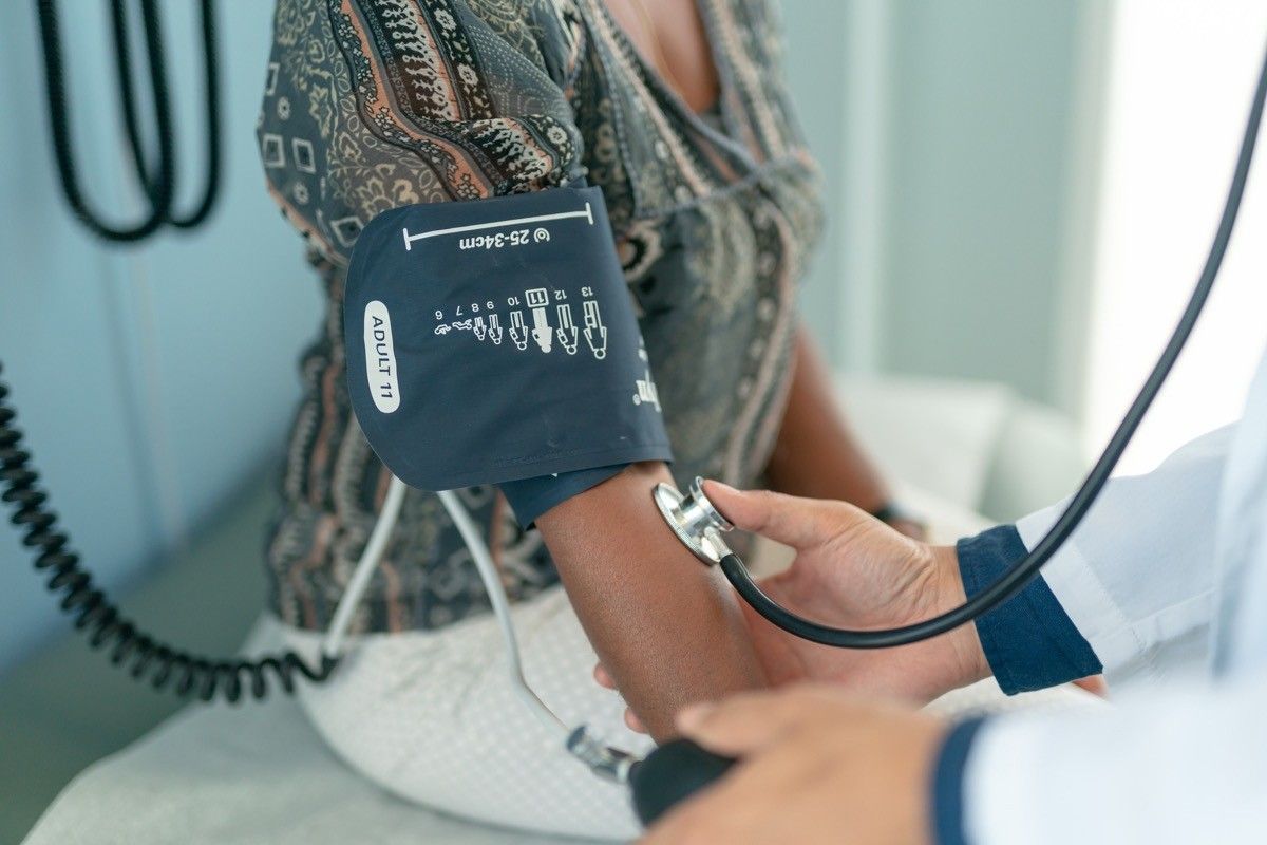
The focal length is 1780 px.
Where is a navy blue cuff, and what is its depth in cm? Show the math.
Pixel: (1022, 620)
Edges: (975, 538), (1059, 683)
Apparent size = sqrt((1059 - 975)^2 + (683 - 538)^2) = 168 px
Physical size ≈ 9.1 cm
Depth = focal length * physical size / apparent size = 1780 * 9.1 / 168 = 96.4 cm
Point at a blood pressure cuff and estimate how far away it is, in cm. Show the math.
Pixel: (498, 342)
Edges: (351, 261), (667, 438)
Apparent size = sqrt((667 - 351)^2 + (438 - 261)^2) = 362 px
Physical size ≈ 17.7 cm
Depth = focal length * physical size / apparent size = 1780 * 17.7 / 362 = 87.0 cm
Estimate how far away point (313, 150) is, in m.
0.891
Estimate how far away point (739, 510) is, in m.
0.933
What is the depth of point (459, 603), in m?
1.092
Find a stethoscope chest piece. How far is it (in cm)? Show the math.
Pixel: (695, 521)
Edges: (664, 484), (723, 557)
Apparent size = sqrt((723 - 664)^2 + (557 - 484)^2) = 94 px
Physical size ≈ 4.8 cm
Depth = focal length * physical size / apparent size = 1780 * 4.8 / 94 = 90.9 cm
